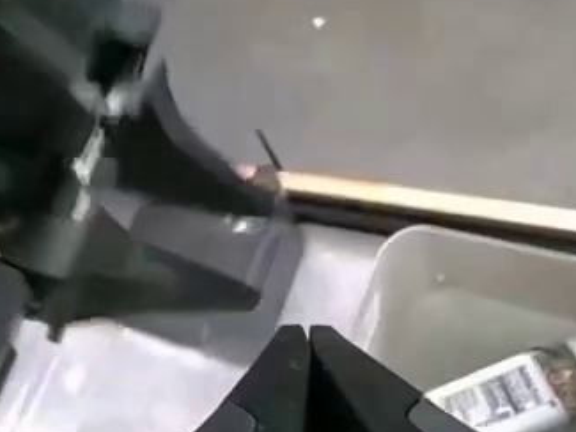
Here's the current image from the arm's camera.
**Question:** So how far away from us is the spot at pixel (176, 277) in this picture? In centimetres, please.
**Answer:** 22.6 cm.

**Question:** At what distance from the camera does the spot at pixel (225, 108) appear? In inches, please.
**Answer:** 71.3 in.

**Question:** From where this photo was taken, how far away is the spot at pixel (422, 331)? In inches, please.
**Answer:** 15.7 in.

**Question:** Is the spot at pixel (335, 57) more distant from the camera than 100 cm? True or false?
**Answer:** True.

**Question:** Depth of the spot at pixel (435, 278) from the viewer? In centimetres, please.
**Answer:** 38.9 cm.

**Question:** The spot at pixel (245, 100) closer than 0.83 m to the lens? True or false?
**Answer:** False.

